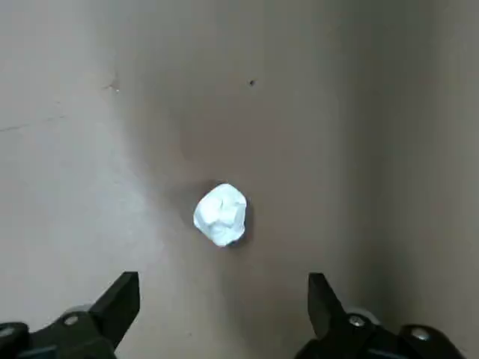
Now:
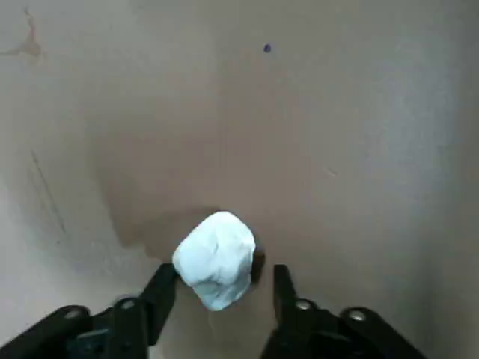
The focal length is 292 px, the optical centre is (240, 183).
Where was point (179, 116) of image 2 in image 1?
[201, 125]
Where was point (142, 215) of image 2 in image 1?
[178, 187]
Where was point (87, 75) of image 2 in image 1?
[150, 103]
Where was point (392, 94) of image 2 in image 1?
[330, 111]
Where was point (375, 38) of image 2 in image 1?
[316, 78]
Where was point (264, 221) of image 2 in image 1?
[254, 191]
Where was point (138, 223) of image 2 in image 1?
[175, 192]
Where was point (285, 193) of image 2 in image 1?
[267, 172]
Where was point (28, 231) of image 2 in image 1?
[108, 197]
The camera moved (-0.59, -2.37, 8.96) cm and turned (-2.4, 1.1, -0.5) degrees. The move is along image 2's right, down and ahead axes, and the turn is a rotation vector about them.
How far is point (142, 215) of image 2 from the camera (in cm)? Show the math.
In image 1: (178, 187)
Lens distortion: small
With the camera's turn undone = (178, 187) rotated by (2.4, -1.1, 0.5) degrees = (172, 174)
Disparity in y = 174 − 215 = -41 px
Pixels from centre = 174 − 183 = -9 px
Depth = (focal length × move down − pixels from centre × move ahead) ÷ disparity = (292 × (-2.37) − (-9) × 8.96) ÷ (-41) = (-692.04 − (-80.64)) ÷ (-41) = -611.4 ÷ (-41) = 14.9 cm
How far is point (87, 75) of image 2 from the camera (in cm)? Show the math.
In image 1: (150, 103)
Lens distortion: small
With the camera's turn undone = (150, 103) rotated by (2.4, -1.1, 0.5) degrees = (143, 88)
Disparity in x = 143 − 87 = 56 px
Pixels from centre = 143 − 240 = -97 px
Depth = (focal length × move right − pixels from centre × move ahead) ÷ disparity = (292 × (-0.59) − (-97) × 8.96) ÷ 56 = (-172.28 − (-869.12)) ÷ 56 = 696.84 ÷ 56 = 12.4 cm
